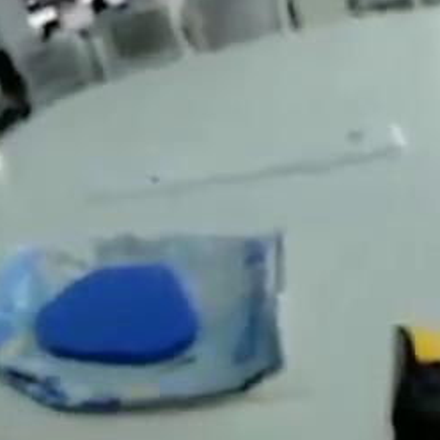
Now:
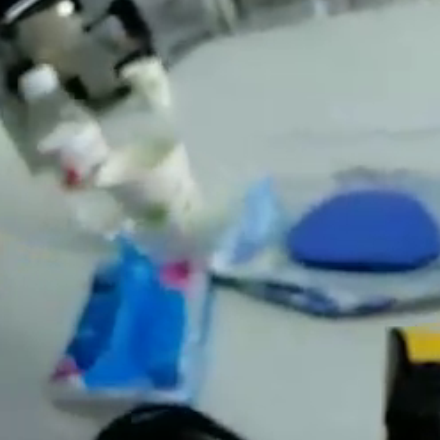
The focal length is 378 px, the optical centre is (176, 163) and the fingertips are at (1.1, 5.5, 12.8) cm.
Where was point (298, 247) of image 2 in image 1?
[43, 332]
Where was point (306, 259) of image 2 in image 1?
[49, 346]
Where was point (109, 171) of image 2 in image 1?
out of view
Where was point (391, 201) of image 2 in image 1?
[143, 277]
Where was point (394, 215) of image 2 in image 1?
[144, 295]
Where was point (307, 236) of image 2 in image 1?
[53, 320]
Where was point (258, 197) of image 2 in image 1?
[14, 275]
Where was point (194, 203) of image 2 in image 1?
out of view
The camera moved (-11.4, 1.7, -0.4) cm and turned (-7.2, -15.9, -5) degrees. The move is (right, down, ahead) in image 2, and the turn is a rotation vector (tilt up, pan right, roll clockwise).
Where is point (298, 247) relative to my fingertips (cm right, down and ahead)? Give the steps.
In image 1: (43, 332)
Lens distortion: too large to triangulate
Estimated depth ≈ 24.5 cm
Right of the camera ≈ 8.4 cm
Down from the camera ≈ 5.7 cm
From the fingertips = (right, down, depth) - fingertips = (8.4, 5.7, 24.5) - (1.1, 5.5, 12.8) = (7.3, 0.2, 11.7) cm
Between the fingers? no
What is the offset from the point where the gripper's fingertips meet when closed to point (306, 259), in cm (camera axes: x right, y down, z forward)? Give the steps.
In image 1: (49, 346)
Lens distortion: too large to triangulate
Estimated depth ≈ 23.6 cm
Right of the camera ≈ 8.7 cm
Down from the camera ≈ 6.4 cm
From the fingertips = (right, down, depth) - fingertips = (8.7, 6.4, 23.6) - (1.1, 5.5, 12.8) = (7.6, 0.9, 10.8) cm
Between the fingers? no
